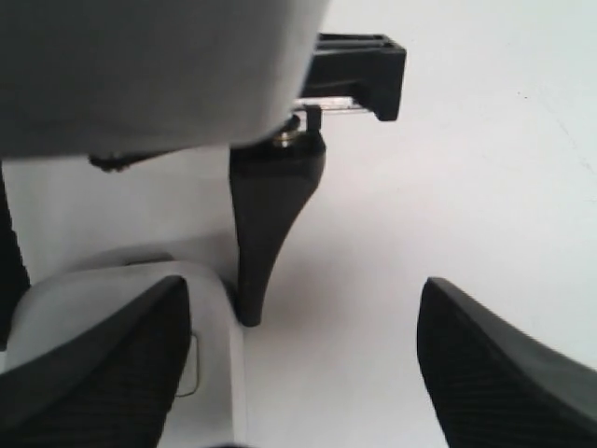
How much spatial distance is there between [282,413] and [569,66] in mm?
180

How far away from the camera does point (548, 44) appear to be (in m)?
0.199

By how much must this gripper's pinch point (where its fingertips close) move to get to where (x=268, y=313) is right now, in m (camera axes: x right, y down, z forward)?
(-0.012, 0.005, 0.048)

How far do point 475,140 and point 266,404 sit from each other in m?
0.129

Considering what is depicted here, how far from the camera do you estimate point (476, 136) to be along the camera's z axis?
0.615 ft

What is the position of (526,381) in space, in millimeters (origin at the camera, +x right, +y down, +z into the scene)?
(35, 26, 70)

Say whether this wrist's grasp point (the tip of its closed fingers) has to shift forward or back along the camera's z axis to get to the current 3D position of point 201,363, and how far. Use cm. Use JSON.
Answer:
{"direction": "forward", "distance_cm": 2.2}

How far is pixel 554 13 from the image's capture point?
0.203m

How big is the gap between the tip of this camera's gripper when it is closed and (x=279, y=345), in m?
0.048

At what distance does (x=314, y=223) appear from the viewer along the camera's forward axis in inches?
7.03

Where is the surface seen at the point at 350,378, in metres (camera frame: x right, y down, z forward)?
(0.018, 0.060, 0.161)

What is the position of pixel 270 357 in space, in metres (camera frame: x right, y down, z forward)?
(-0.009, 0.054, 0.163)

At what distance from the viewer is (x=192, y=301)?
0.148 metres

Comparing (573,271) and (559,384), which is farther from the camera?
(573,271)

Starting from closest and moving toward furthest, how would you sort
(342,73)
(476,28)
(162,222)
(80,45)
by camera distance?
(80,45)
(342,73)
(162,222)
(476,28)

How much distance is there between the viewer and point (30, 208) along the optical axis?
18.4cm

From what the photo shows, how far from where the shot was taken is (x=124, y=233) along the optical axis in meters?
0.180

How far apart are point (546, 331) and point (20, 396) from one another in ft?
0.531

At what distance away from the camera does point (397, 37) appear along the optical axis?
203 mm

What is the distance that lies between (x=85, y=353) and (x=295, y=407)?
0.098 meters

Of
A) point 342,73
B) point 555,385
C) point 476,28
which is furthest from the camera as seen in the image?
point 476,28

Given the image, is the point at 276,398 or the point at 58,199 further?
the point at 58,199

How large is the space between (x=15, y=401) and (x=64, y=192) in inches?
5.58

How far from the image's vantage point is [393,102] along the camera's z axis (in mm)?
124

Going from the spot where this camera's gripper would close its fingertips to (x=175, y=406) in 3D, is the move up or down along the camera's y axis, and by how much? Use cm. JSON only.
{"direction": "down", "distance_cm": 2.6}

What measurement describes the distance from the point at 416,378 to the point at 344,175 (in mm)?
79

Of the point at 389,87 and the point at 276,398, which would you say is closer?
the point at 389,87
